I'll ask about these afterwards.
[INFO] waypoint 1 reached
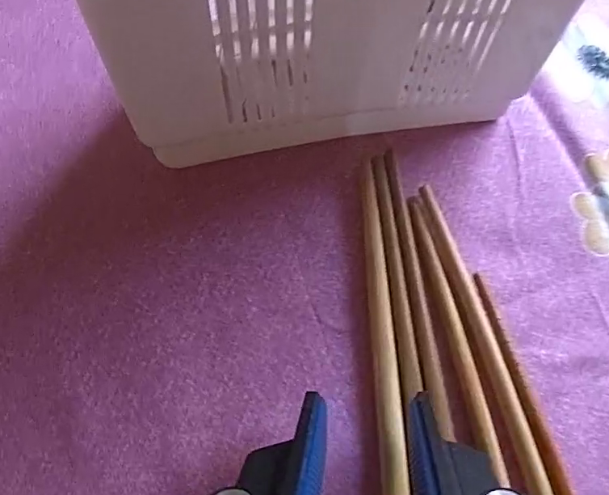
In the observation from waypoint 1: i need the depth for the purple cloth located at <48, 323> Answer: ~0.15 m
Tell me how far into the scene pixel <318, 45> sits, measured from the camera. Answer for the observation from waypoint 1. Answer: ~0.12 m
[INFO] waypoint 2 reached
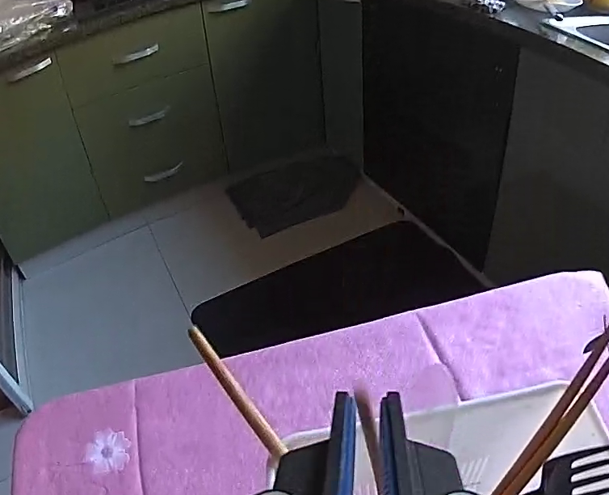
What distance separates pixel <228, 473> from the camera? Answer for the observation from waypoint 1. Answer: ~0.13 m
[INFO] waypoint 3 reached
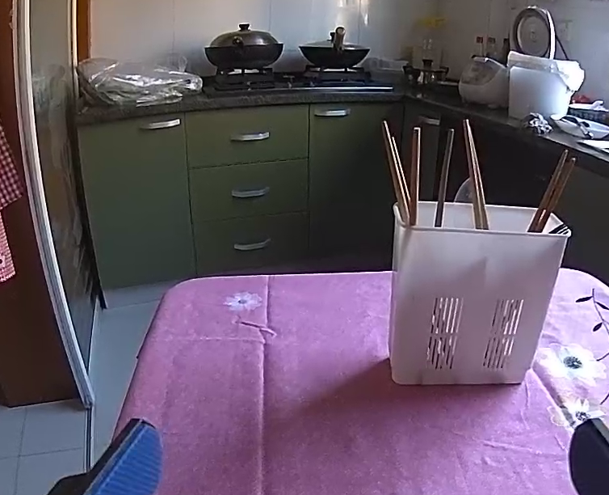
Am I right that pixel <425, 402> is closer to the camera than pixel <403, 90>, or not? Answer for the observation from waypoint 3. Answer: yep
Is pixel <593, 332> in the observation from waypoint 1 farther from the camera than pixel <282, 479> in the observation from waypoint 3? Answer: nope
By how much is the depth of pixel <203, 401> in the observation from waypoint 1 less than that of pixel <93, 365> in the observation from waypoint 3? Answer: 1.47 m
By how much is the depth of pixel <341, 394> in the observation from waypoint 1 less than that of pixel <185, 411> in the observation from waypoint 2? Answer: 0.25 m
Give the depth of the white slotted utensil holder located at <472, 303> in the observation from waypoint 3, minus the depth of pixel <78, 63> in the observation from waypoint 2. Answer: -0.94 m
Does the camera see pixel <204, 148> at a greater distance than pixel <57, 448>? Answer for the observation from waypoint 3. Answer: yep
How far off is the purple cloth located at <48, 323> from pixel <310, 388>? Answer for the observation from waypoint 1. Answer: ~0.09 m
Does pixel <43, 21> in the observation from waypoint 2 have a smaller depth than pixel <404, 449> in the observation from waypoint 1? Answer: nope
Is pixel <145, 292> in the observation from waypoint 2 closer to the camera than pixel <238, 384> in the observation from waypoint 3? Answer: nope
